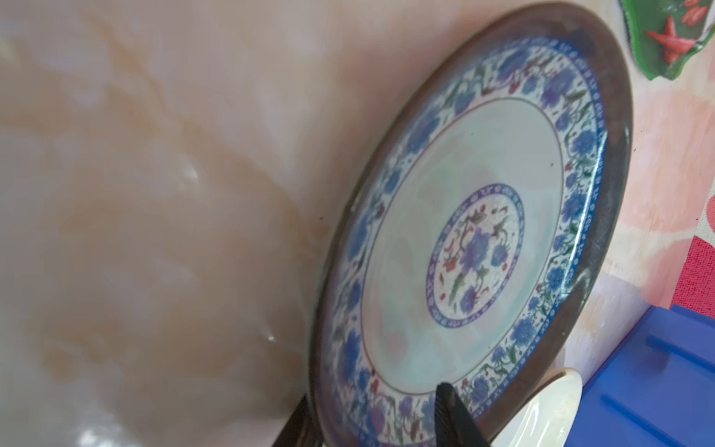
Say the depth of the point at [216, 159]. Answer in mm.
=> 64 millimeters.
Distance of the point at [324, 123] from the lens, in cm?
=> 7.2 centimeters.
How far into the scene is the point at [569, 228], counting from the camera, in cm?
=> 13.5 centimeters.
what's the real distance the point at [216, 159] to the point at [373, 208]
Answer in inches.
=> 1.4 inches.
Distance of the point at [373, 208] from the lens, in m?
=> 0.077 meters.
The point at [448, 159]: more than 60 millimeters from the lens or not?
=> Yes.
